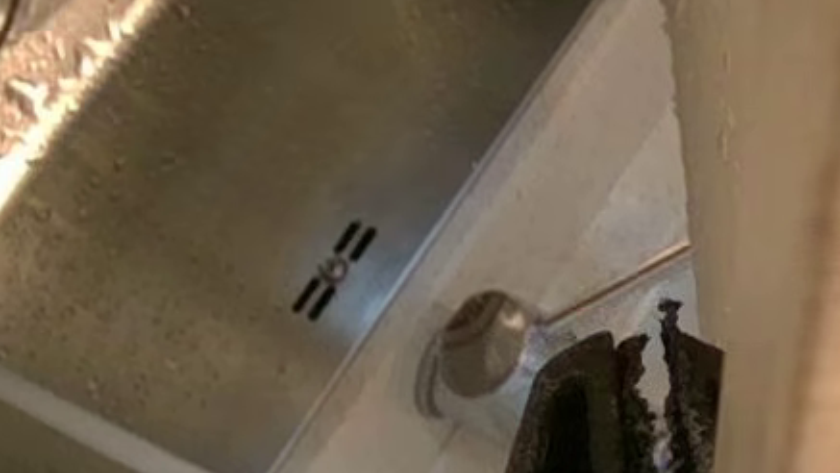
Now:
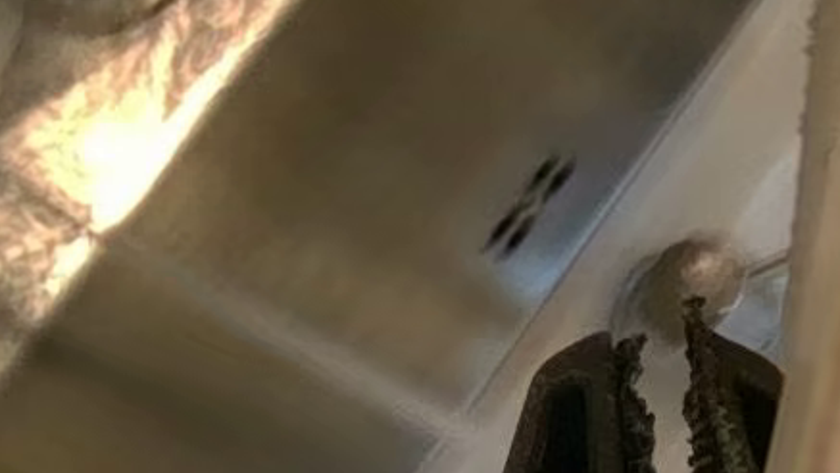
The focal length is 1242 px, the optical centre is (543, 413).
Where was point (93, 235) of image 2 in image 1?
out of view
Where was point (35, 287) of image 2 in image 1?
out of view
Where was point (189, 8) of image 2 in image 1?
out of view
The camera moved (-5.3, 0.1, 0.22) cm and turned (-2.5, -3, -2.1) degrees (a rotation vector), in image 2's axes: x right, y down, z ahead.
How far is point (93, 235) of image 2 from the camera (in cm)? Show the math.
Same point in image 1: out of view, so can't triangulate
Depth by eye ~ 57.2 cm
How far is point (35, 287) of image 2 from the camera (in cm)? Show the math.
Same point in image 1: out of view, so can't triangulate
Depth by eye ~ 56.1 cm
